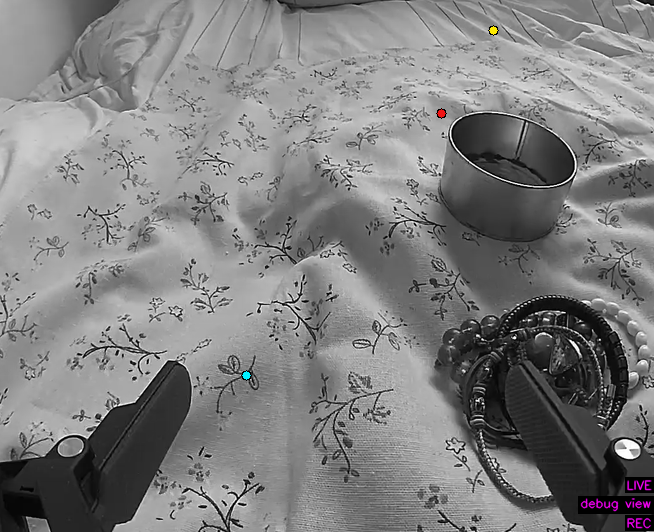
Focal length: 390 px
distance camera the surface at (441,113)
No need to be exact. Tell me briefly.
Its depth is about 355 mm.
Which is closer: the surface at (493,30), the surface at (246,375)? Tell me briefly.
The surface at (246,375), I think.
